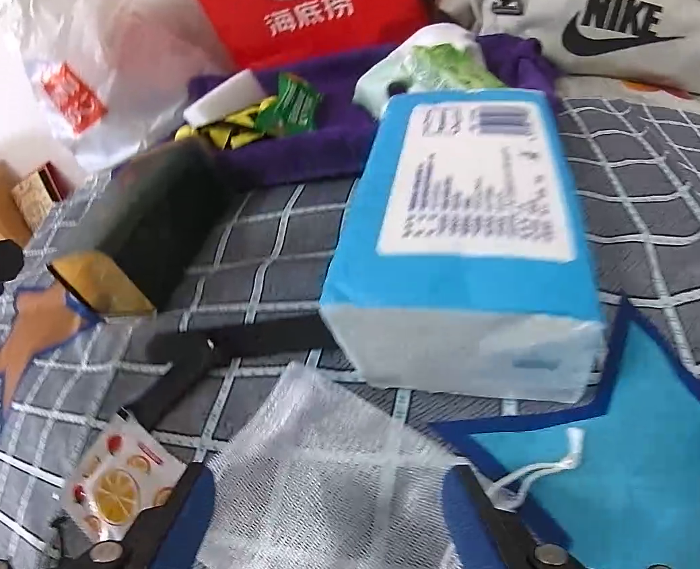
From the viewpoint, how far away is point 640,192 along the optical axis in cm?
20.6

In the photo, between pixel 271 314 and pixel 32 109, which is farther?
pixel 32 109

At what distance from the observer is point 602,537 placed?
0.100 meters

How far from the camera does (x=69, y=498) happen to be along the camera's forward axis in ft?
0.505

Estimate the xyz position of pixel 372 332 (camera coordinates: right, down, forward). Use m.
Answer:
(0.007, 0.016, 0.136)

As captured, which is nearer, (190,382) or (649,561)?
(649,561)

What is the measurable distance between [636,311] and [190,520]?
0.192m

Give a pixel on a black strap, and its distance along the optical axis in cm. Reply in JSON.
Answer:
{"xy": [220, 343], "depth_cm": 21.0}

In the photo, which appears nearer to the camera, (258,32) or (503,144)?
(503,144)

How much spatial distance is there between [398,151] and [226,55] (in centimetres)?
42.1

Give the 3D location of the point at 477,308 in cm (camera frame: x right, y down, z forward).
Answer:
(3.6, 0.6, 11.5)

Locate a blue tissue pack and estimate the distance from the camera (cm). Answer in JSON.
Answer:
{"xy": [469, 236], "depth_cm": 13.2}

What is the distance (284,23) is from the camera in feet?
1.297

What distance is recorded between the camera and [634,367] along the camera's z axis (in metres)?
0.140

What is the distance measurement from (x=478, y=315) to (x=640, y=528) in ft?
0.312

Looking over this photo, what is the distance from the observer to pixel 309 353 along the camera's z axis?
18.9 centimetres

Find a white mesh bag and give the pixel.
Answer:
(328, 498)

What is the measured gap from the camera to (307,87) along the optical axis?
37.7 cm

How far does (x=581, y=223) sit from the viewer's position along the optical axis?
126 mm

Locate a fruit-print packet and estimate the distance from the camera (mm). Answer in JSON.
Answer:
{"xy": [119, 485], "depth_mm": 156}

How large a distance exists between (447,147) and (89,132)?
470 mm
